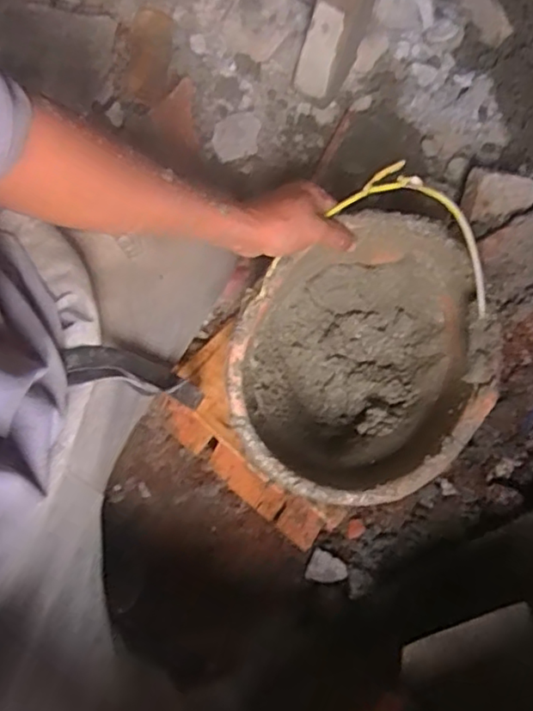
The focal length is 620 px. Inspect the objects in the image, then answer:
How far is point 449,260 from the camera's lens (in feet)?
2.011

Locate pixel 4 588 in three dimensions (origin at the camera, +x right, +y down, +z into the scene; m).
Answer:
(-0.186, 0.166, 0.442)

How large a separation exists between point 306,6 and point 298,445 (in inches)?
22.70

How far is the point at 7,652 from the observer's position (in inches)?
17.03

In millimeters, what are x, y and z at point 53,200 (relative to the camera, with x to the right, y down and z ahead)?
(-158, -115, 455)

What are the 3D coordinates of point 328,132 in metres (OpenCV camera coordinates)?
(0.084, -0.301, 0.832)

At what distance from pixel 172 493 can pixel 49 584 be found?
28.0 centimetres

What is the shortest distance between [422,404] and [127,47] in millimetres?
593

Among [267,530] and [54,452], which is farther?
[267,530]

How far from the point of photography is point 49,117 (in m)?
0.425

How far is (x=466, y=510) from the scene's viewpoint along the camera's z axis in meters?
0.736

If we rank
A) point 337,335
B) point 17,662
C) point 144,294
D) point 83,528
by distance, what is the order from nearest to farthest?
1. point 17,662
2. point 83,528
3. point 144,294
4. point 337,335

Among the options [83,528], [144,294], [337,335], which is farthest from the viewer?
[337,335]

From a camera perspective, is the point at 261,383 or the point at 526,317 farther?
the point at 526,317

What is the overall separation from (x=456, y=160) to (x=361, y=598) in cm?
56.9

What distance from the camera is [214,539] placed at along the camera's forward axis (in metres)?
0.738

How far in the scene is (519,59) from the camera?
805mm

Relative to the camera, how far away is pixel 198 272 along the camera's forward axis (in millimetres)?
631

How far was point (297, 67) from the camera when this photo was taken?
79.0 centimetres

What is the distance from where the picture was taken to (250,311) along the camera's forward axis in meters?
0.578

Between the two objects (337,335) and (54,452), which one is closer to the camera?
(54,452)

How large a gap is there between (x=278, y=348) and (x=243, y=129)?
0.314 metres

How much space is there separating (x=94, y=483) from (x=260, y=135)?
1.673 ft
